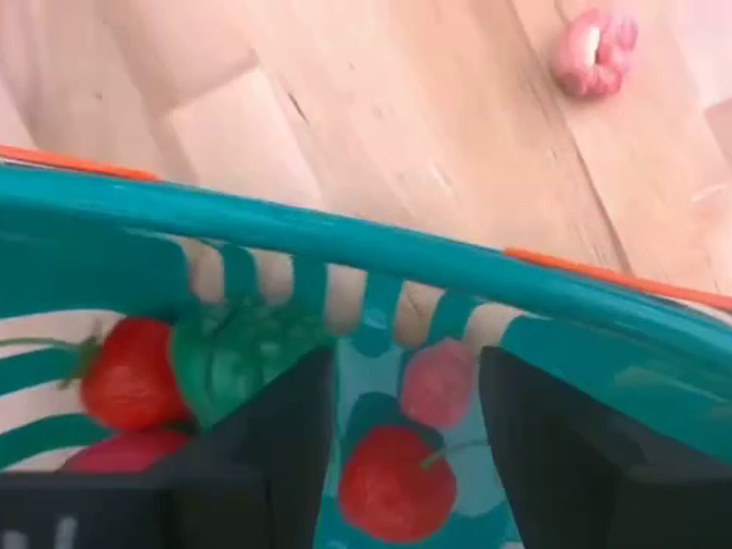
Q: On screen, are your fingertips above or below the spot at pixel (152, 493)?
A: above
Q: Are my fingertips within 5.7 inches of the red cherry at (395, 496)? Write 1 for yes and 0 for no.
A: 1
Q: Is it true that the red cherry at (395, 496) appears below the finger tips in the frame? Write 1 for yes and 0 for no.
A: 1
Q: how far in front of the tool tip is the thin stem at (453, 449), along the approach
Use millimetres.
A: 54
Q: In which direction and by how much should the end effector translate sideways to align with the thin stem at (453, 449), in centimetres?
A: right 2.2
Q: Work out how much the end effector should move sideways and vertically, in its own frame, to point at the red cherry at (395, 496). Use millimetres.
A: left 1 and down 71
